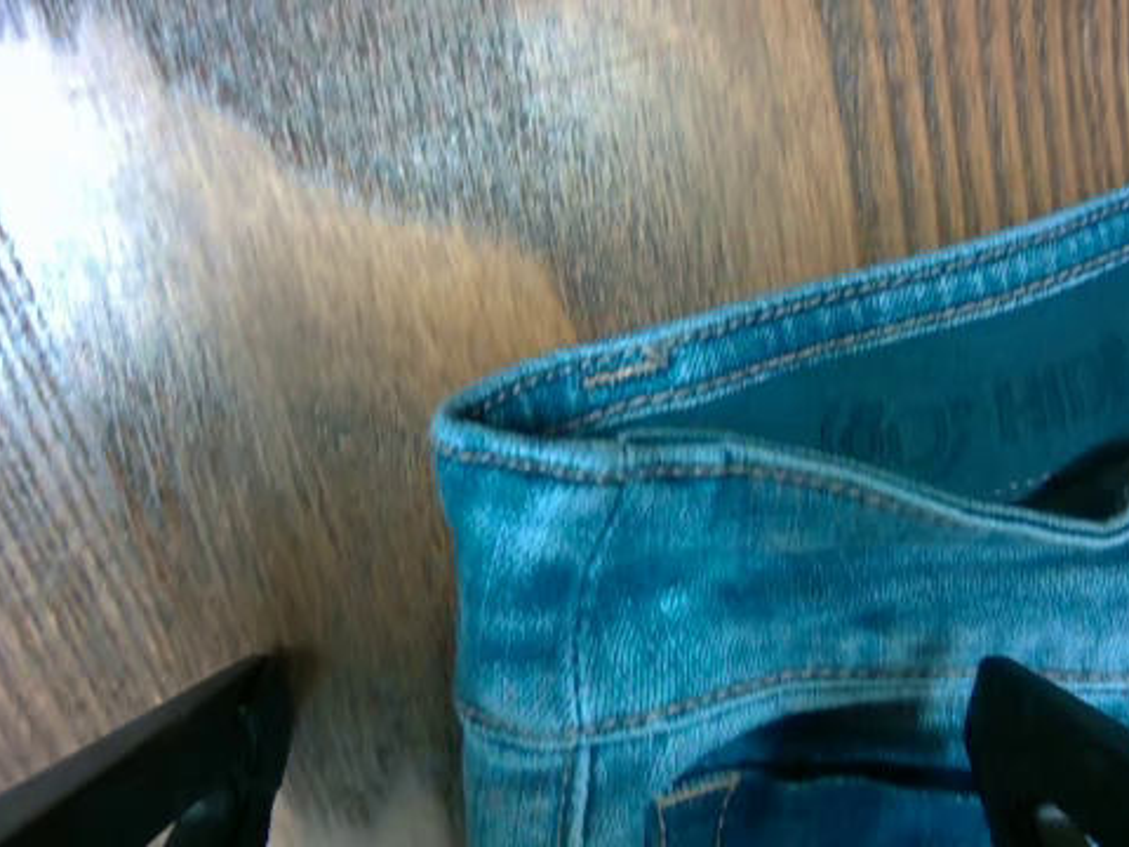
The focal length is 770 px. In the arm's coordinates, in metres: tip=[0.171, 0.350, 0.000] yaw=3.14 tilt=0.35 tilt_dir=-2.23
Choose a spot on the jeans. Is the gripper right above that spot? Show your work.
Jeans: pixel (1017, 448)
Where the gripper would land: (625, 691)
Offset right in the image ~ 0.062 m
Offset up in the image ~ 0.027 m
Image right, in the arm's axes = (cos(yaw), sin(yaw)) = (cos(3.14), sin(3.14)) = (-1.000, 0.002)
Image up, in the arm's axes = (-sin(yaw), cos(yaw)) = (-0.002, -1.000)
Move = offset right * image right + offset up * image up = 0.062 * (-1.000, 0.002) + 0.027 * (-0.002, -1.000) = (-0.062, -0.027) m
New position = tip + move = (0.171, 0.350) + (-0.062, -0.027) = (0.109, 0.323) m
Distance to move = sqrt((-0.062)**2 + (-0.027)**2) = 0.068 m
Lined up (within 0.02 m)? 0.068 >= 0.02, so no
